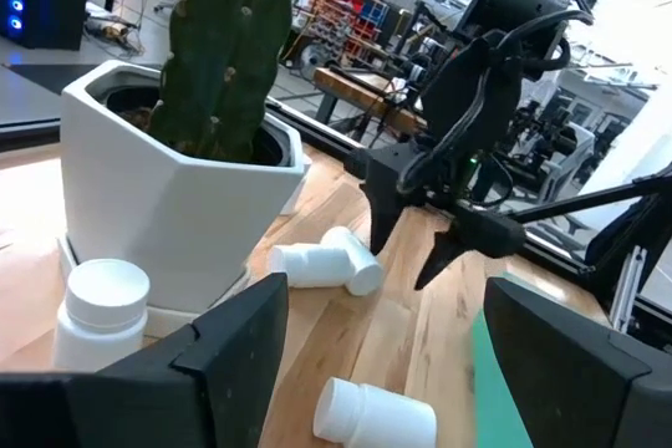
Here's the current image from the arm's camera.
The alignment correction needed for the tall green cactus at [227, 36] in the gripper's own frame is 0.076 metres to the left and 0.077 metres up.
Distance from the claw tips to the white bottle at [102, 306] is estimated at 0.149 metres.
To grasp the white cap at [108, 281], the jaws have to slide left.
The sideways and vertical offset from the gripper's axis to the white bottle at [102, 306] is 0.128 metres to the left and 0.042 metres down.
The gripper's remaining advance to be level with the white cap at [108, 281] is 0.078 metres.
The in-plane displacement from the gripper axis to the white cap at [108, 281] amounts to 0.131 metres to the left and 0.036 metres down.
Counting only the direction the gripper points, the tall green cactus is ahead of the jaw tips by 0.127 metres.
